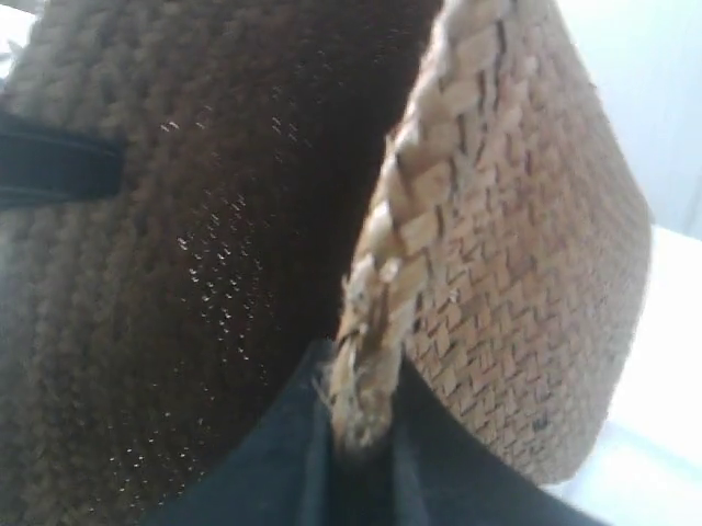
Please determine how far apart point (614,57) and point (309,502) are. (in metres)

~0.658 metres.

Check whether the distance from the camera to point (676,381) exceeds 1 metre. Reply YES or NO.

NO.

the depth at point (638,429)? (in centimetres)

~46.7 centimetres.

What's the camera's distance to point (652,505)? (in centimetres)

~41.6 centimetres.

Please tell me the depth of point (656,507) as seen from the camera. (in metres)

~0.414 metres.

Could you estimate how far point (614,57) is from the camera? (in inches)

~23.7 inches.

